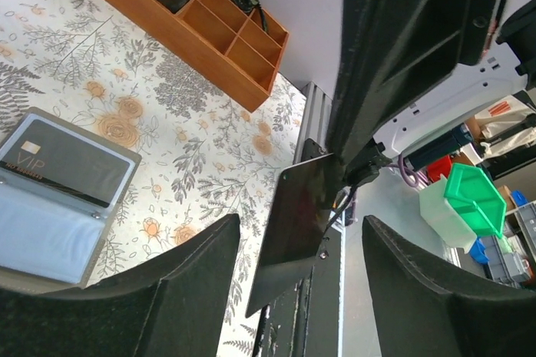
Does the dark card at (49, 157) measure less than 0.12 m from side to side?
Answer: yes
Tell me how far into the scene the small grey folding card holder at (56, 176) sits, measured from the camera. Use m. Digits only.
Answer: 0.285
